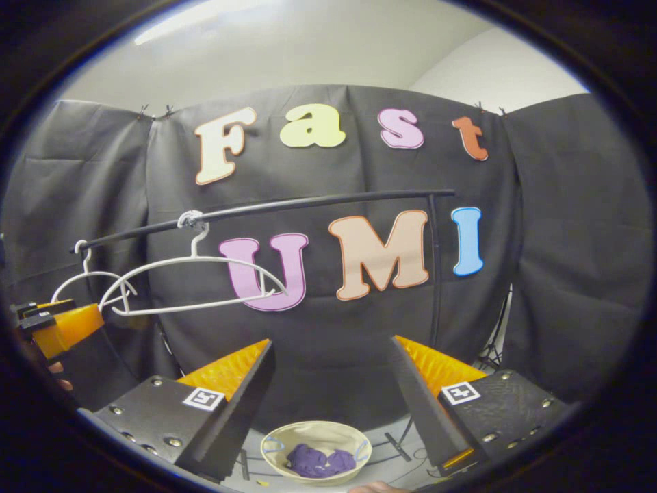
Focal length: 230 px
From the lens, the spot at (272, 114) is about 68.3 centimeters away.
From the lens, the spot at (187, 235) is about 66.5 centimeters away.
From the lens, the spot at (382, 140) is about 72.3 centimeters away.
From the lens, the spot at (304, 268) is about 71.9 centimeters away.
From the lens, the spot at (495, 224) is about 76.2 centimeters away.
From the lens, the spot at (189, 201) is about 67.0 centimeters away.
